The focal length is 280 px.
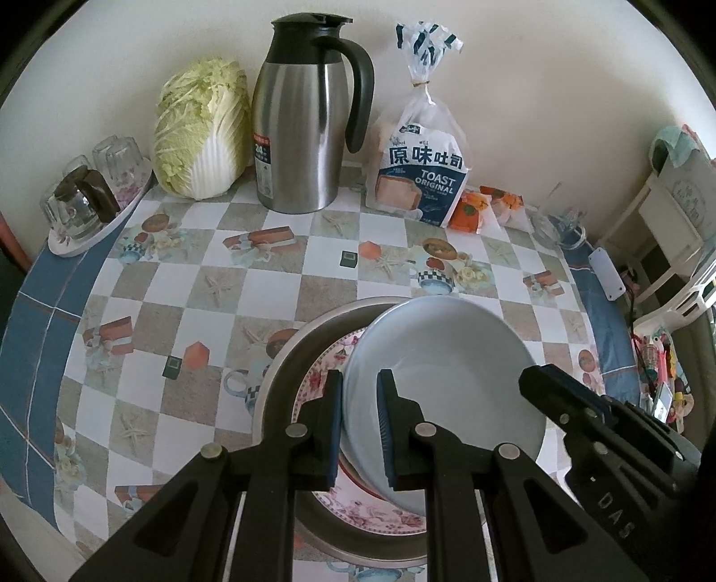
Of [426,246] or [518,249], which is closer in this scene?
[426,246]

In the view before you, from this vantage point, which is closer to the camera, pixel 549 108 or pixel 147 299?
pixel 147 299

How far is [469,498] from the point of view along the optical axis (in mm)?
49

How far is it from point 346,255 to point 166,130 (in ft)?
0.96

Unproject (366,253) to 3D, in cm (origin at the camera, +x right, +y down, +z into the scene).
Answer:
(1.3, -6.9, 34.8)

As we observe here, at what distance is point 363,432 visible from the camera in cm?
11.5

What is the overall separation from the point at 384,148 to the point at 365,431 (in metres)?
0.31

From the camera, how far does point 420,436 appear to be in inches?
2.89

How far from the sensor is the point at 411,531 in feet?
0.49

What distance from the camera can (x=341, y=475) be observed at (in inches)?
7.37

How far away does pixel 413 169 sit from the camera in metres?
0.31

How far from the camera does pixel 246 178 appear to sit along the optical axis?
399 millimetres

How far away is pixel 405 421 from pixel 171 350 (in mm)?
271

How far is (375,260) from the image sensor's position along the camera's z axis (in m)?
0.34

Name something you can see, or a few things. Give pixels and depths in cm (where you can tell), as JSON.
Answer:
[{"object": "worktop", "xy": [147, 380], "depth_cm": 22.4}, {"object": "white shelf", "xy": [667, 224]}, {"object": "plain cream wall", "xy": [514, 80]}]

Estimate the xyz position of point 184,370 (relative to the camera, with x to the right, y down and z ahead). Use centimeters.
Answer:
(-17.9, 6.5, 23.9)

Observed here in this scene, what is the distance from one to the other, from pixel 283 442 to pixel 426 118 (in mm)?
357

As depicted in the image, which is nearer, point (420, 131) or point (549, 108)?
point (420, 131)
